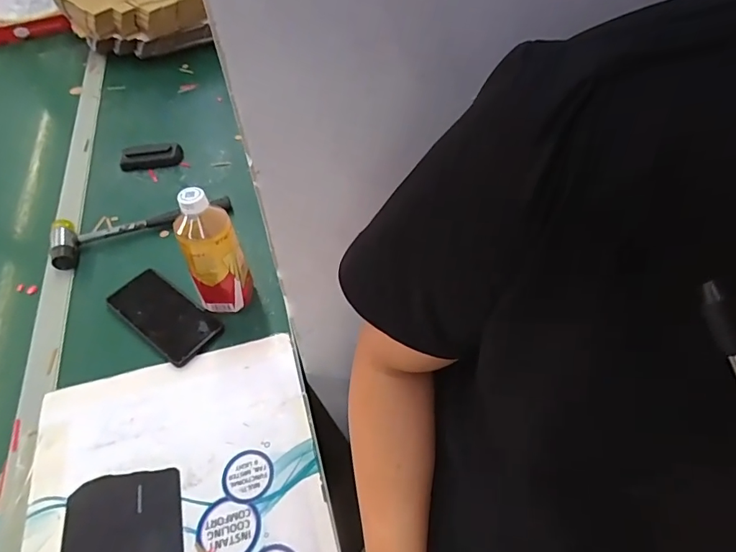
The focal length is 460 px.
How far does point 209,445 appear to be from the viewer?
531 mm

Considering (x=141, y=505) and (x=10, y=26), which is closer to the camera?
(x=141, y=505)

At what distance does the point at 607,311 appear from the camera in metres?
0.255

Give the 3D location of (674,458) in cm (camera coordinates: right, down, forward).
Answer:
(16.4, 9.8, 24.6)

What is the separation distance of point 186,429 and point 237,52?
433mm

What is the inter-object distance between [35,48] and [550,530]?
5.057 feet

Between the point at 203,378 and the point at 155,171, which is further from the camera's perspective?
the point at 155,171

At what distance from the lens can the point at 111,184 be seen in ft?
2.718

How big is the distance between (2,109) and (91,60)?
0.304 meters

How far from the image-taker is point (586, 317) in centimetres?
25.8

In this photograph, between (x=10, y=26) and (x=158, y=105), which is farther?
(x=10, y=26)

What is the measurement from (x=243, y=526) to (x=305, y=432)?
11.3 cm

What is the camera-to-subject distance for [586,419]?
0.261 m

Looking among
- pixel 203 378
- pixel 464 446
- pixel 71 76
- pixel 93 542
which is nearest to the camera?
pixel 464 446

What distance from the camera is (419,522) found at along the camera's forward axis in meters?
0.378

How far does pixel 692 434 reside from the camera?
9.48 inches

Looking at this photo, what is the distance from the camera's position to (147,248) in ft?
2.355

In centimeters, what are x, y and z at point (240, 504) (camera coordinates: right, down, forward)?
(-13.6, 24.4, 49.0)

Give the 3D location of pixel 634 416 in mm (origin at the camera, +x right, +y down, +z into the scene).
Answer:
(147, 77, 253)

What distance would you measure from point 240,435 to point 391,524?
0.231m

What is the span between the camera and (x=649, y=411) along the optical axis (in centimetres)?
25.0

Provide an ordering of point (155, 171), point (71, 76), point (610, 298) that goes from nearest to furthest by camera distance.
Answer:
1. point (610, 298)
2. point (155, 171)
3. point (71, 76)

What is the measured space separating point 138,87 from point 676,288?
110.5 cm
